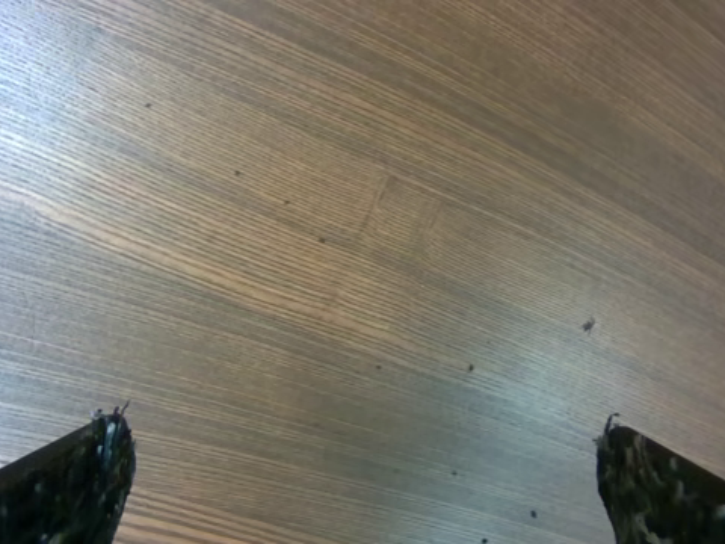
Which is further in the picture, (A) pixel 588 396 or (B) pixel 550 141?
(A) pixel 588 396

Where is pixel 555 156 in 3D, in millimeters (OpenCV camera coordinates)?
(125, -75, 313)

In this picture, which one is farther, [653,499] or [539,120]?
[539,120]

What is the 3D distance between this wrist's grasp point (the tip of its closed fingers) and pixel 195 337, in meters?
0.200

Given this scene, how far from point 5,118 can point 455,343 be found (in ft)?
0.889

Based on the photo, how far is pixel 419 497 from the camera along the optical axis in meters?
0.321

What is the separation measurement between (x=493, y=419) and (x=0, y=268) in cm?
29.8

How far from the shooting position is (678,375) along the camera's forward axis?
36.4 cm

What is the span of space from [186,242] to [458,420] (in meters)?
0.202

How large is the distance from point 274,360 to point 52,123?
16.6cm

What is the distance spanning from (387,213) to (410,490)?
0.180 metres

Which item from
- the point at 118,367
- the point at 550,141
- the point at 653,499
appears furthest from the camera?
the point at 550,141

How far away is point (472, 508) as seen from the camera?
0.333 m

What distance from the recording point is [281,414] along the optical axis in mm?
291

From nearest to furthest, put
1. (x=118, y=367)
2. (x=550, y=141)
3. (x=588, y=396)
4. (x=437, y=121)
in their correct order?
1. (x=118, y=367)
2. (x=437, y=121)
3. (x=550, y=141)
4. (x=588, y=396)

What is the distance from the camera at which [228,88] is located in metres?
0.260

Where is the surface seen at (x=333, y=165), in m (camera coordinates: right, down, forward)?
(-0.017, -0.060, 0.279)

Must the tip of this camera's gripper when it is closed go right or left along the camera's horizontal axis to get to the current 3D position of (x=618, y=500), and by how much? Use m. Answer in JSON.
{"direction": "right", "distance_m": 0.046}

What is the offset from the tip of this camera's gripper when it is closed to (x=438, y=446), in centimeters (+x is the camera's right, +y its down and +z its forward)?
(4.9, 8.0, 22.4)

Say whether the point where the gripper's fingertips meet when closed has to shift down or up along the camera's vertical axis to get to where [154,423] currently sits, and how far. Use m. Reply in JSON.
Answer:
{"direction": "down", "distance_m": 0.050}

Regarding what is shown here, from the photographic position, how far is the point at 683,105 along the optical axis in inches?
13.11

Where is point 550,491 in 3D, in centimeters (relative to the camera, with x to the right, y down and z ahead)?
(13.6, 15.9, 34.8)

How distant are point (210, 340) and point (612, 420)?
28.9 cm

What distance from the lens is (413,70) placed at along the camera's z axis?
11.16 inches

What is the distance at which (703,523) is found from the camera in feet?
0.220

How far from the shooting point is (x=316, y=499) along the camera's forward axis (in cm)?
30.3

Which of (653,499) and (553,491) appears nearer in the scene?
(653,499)
